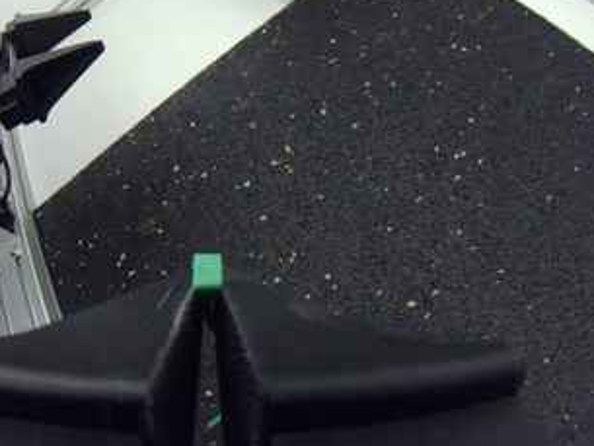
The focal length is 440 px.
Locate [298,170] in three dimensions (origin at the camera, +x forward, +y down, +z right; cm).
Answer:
(40.1, -4.7, 0.2)

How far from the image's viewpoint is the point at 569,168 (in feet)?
1.07

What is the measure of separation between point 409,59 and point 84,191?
1.269ft

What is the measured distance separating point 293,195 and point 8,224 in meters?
0.34

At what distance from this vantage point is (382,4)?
0.44m

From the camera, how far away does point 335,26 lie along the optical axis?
451 millimetres

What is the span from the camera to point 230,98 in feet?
1.50

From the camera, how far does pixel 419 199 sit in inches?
14.13

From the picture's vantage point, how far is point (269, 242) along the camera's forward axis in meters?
0.38

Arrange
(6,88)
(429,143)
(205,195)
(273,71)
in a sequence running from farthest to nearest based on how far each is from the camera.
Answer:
(273,71) → (205,195) → (429,143) → (6,88)

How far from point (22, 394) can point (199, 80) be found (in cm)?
48.7

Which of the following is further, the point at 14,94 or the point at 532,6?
the point at 532,6

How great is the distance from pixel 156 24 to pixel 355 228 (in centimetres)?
43.0

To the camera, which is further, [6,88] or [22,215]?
[22,215]

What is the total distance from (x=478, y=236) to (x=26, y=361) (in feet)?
1.12

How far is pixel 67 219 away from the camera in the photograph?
463 mm

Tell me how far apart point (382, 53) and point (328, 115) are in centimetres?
9.0

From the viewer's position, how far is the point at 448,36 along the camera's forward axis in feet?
1.33

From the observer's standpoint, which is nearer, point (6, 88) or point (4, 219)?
point (6, 88)

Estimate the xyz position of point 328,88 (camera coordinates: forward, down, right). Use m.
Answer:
(0.425, -0.131, 0.033)

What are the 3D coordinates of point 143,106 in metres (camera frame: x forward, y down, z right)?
(0.508, -0.143, -0.188)

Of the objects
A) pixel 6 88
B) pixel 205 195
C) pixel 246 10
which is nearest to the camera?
pixel 6 88

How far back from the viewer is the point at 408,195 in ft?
1.19
